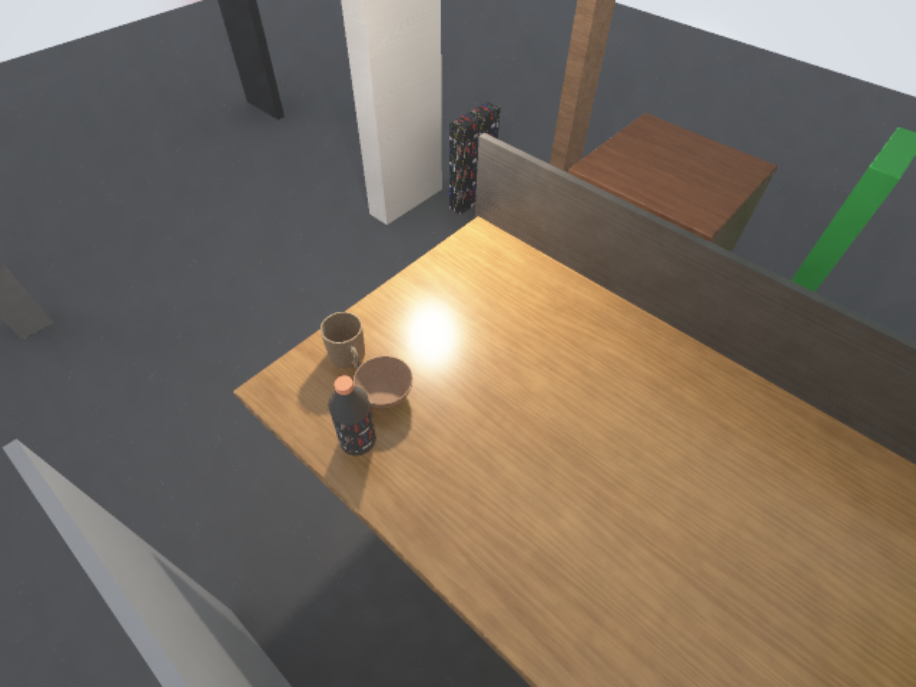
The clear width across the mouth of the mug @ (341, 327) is 7.9 cm.
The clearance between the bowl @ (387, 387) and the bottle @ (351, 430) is 2.1 cm.
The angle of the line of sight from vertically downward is 39°.
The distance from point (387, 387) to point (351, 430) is 18.6 cm.
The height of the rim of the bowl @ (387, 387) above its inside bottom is 4.9 cm.
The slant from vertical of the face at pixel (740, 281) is 0°.
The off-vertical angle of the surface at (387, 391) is 90°.
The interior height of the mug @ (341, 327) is 8.6 cm.
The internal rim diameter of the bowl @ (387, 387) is 11.3 cm.
